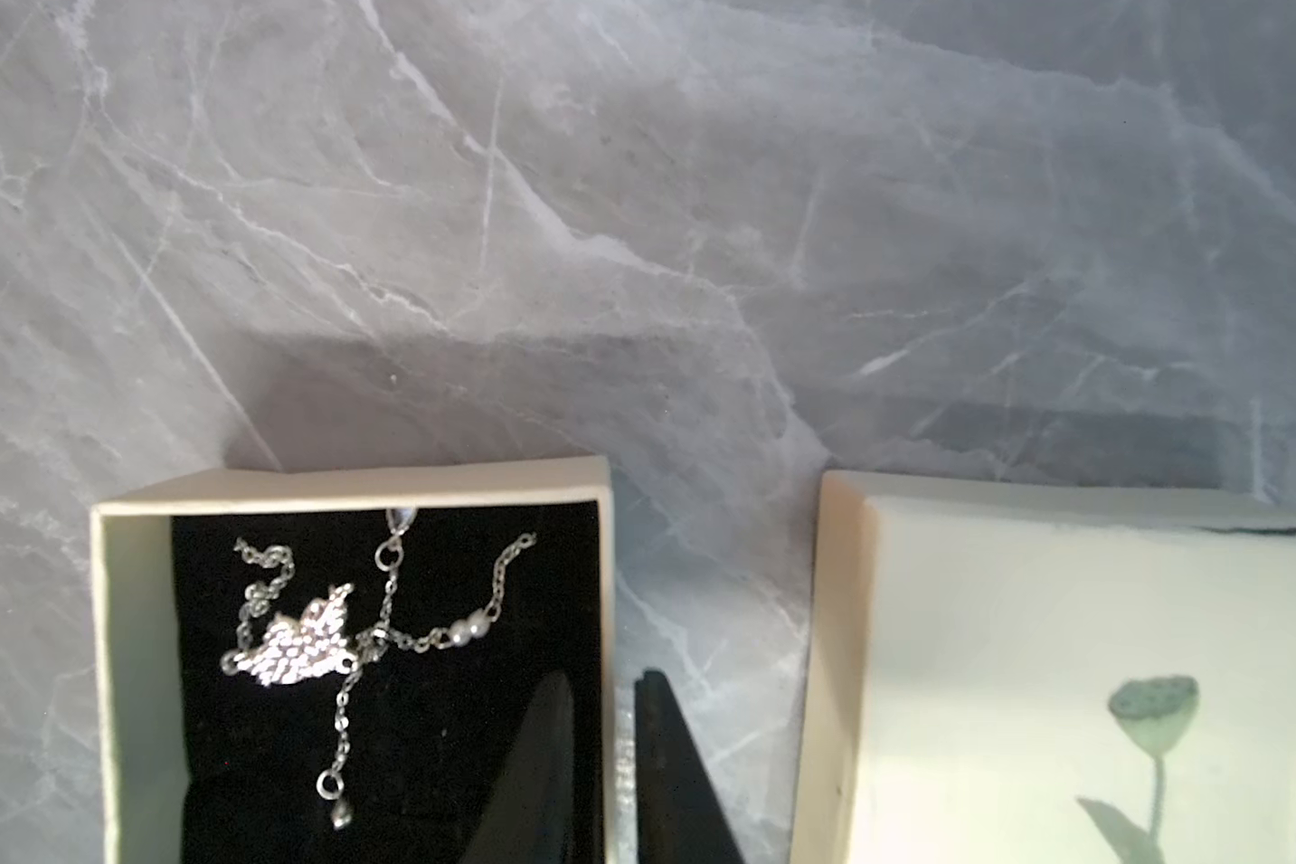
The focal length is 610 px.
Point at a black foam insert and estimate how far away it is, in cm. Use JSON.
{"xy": [437, 708], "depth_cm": 10.9}
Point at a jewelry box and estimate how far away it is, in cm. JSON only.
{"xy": [232, 788], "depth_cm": 10.9}
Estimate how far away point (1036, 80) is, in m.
0.131
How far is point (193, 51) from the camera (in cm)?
13.0
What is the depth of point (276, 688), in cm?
11.0
